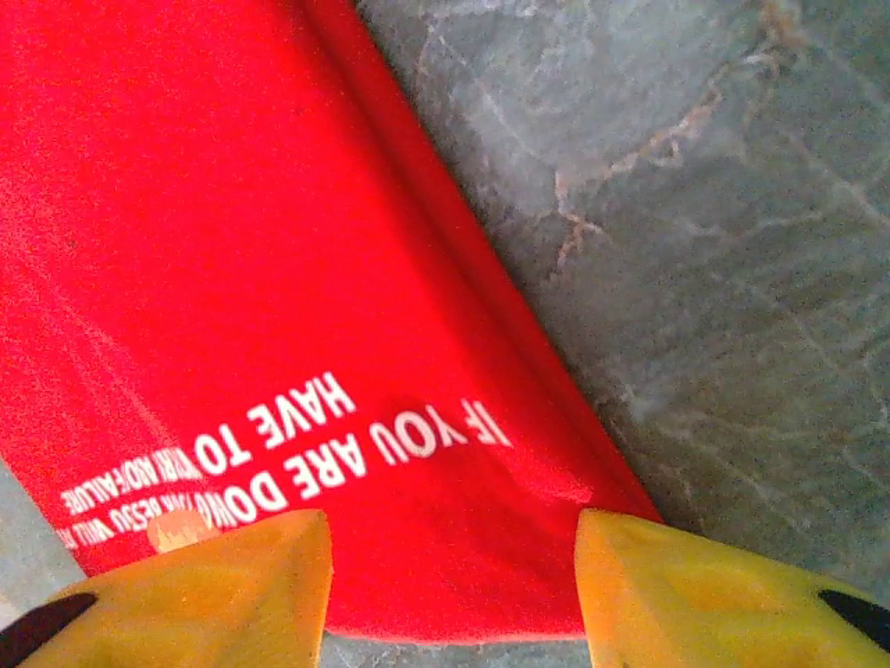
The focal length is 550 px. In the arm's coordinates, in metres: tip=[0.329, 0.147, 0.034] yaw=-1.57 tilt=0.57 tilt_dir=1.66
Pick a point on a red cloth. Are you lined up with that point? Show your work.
Red cloth: pixel (257, 295)
Where the gripper would land: (472, 509)
Offset right in the picture ≈ -0.045 m
Offset up in the picture ≈ 0.032 m
Picture right, in the arm's axes = (cos(yaw), sin(yaw)) = (cos(-1.57), sin(-1.57)) = (0.001, -1.000)
Picture up, in the arm's axes = (-sin(yaw), cos(yaw)) = (1.000, 0.001)
Move = offset right * picture right + offset up * picture up = -0.045 * (0.001, -1.000) + 0.032 * (1.000, 0.001) = (0.032, 0.045) m
Goal = tip + move = (0.329, 0.147) + (0.032, 0.045) = (0.361, 0.192) m
Distance to move = sqrt(0.032^2 + 0.045^2) = 0.055 m
Lined up (within 0.02 m)? 0.055 >= 0.02, so no
